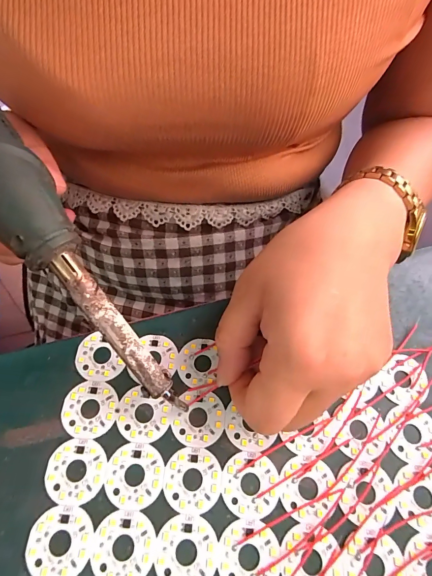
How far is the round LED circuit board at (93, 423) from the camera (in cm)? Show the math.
Edge pixels: (61, 412), (116, 412)
Real size ≈ 3.1 cm
Size in pixels = 116 − 61 = 55 px
Focal length ≈ 320 px
Depth = focal length × real size / size in pixels = 320 × 3.1 / 55 = 18.0 cm
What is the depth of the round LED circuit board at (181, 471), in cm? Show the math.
Edge pixels: (192, 447), (192, 514)
Real size ≈ 3.5 cm
Size in pixels = 514 − 447 = 67 px
Depth = focal length × real size / size in pixels = 320 × 3.5 / 67 = 16.7 cm
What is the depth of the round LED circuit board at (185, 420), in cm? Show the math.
Edge pixels: (207, 394), (207, 447)
Real size ≈ 3.0 cm
Size in pixels = 447 − 394 = 53 px
Depth = focal length × real size / size in pixels = 320 × 3.0 / 53 = 18.1 cm
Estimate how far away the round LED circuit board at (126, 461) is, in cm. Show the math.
Edge pixels: (133, 443), (133, 510)
Real size ≈ 3.6 cm
Size in pixels = 510 − 443 = 67 px
Depth = focal length × real size / size in pixels = 320 × 3.6 / 67 = 17.2 cm
